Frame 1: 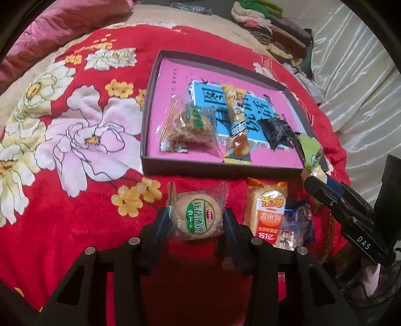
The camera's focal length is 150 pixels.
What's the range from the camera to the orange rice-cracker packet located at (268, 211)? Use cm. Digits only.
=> 14.2
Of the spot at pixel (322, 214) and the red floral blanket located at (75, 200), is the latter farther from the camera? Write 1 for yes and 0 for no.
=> 0
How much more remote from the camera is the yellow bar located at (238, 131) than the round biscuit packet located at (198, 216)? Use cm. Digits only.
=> 6.2
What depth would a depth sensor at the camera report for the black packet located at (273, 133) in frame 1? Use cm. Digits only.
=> 20.9
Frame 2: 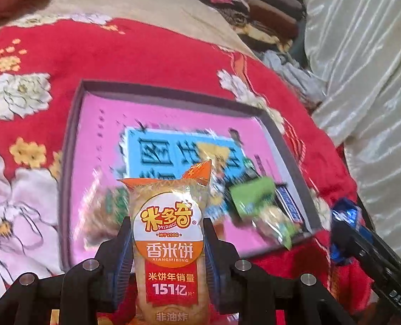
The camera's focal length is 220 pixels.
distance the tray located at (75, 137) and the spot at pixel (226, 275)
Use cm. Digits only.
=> 20.7
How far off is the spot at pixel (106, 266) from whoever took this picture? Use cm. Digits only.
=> 7.4
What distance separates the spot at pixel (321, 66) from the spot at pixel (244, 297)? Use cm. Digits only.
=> 192.1
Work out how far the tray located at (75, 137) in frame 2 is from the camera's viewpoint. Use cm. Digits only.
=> 20.6
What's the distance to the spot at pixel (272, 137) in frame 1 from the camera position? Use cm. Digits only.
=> 21.0
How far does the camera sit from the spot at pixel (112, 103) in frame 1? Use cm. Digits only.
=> 16.3
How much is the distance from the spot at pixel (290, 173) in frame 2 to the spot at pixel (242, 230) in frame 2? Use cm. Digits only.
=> 13.7
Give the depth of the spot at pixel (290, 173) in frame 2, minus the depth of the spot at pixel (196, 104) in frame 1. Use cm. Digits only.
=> 11.4
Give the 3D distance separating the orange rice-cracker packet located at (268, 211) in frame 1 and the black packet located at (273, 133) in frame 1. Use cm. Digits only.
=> 12.6
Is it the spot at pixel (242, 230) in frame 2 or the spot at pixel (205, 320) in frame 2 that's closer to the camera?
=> spot at pixel (205, 320) in frame 2
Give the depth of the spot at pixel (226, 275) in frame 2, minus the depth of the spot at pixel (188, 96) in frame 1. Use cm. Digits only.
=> -13.3
